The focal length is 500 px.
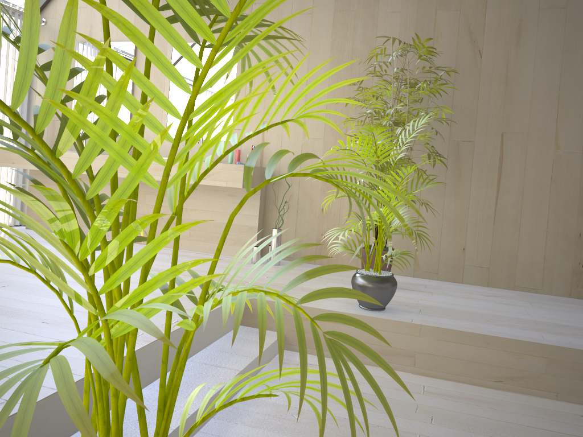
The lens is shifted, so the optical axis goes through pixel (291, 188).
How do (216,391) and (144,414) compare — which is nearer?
(144,414)

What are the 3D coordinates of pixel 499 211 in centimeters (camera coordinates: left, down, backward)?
(-155, 17, -377)

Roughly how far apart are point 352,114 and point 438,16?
100cm

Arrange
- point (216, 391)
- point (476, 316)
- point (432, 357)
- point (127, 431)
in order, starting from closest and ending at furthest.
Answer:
1. point (127, 431)
2. point (216, 391)
3. point (432, 357)
4. point (476, 316)

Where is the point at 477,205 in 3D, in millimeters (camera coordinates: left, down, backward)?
(-1408, 132, -3817)

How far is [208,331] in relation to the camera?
2533mm

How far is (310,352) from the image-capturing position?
9.19 ft

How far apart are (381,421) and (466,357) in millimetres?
710

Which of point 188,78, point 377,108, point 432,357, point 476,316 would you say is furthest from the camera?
point 188,78

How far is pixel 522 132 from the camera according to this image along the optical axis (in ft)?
12.2

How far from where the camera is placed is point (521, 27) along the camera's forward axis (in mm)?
3726

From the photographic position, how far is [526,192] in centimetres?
372

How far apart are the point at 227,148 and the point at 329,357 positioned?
7.32 ft

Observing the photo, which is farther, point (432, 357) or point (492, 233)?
point (492, 233)

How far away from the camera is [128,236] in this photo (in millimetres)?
517

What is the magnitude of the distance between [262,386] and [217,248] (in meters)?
1.80

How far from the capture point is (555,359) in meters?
2.44

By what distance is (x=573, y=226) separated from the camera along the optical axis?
362 centimetres

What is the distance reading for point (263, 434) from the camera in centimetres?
190

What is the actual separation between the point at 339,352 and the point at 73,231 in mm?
321

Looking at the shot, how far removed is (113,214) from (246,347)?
2.23 m

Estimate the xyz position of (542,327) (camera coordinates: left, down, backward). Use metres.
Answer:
(-1.37, 0.76, -2.75)
